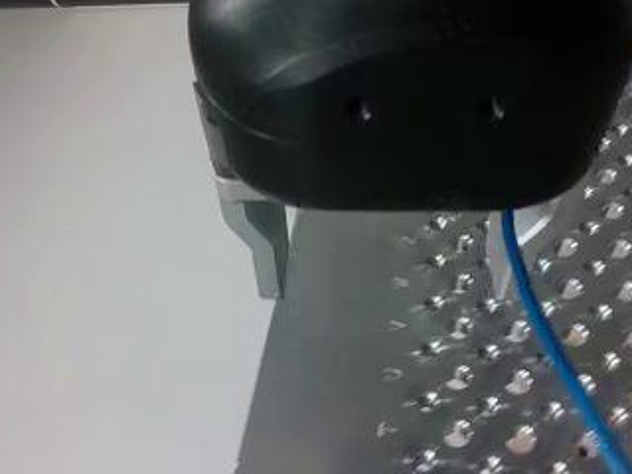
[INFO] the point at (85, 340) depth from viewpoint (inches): 9.5
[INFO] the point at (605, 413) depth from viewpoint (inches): 7.5
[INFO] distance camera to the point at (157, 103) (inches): 14.7
